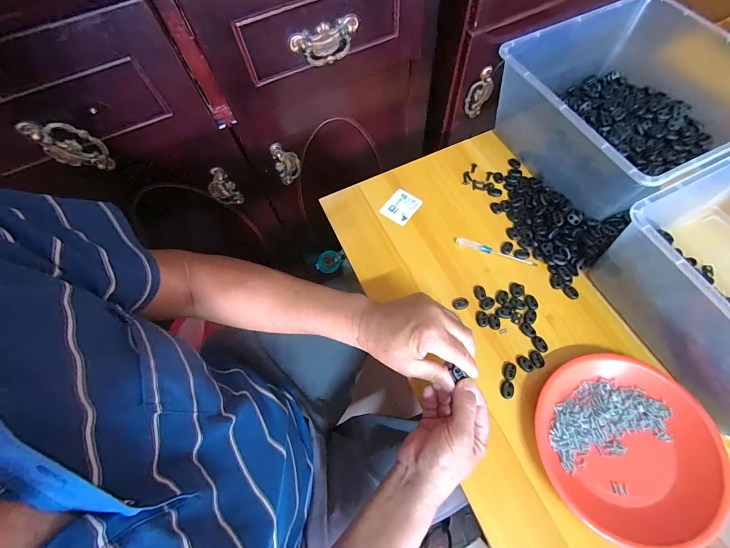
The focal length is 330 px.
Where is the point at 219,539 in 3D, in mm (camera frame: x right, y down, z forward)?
(-102, 185, 231)

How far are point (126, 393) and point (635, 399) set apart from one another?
53.2 cm

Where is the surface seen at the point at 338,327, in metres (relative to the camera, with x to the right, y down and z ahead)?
(-0.029, 0.060, 0.366)

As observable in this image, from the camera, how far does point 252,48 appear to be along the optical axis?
0.384 meters

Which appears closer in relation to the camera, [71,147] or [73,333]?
[73,333]

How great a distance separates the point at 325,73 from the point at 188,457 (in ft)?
1.509

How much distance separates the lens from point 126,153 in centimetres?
43.2

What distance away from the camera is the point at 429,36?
1.657ft

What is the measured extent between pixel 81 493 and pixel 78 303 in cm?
13.1

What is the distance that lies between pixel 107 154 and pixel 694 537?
775 millimetres

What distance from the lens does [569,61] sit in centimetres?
56.4

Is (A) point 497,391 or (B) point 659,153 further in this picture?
(B) point 659,153

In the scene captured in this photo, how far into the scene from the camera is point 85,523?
6.67 inches

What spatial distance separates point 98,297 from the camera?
259mm

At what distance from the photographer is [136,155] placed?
442 mm

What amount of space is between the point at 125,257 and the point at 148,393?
5.54 inches

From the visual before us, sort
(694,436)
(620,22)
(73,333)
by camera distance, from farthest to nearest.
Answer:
1. (620,22)
2. (694,436)
3. (73,333)

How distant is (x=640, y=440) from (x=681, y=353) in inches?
4.45

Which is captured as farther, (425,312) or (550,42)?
(550,42)

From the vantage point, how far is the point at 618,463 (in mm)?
384

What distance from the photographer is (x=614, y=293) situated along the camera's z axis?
443 millimetres

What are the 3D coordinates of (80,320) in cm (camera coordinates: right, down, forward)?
(-20.1, 3.3, 23.4)

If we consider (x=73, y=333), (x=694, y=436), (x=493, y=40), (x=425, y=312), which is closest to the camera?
(x=73, y=333)
